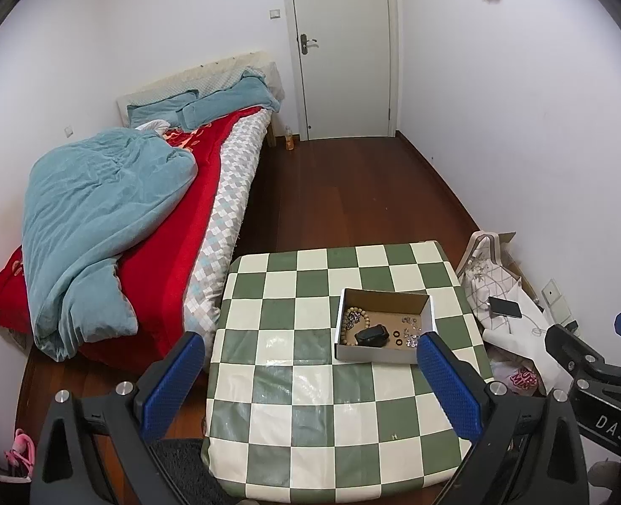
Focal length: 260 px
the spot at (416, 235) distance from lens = 1.3 metres
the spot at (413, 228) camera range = 1.4 metres
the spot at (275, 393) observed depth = 0.4 metres
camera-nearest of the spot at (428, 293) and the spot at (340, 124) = the spot at (428, 293)
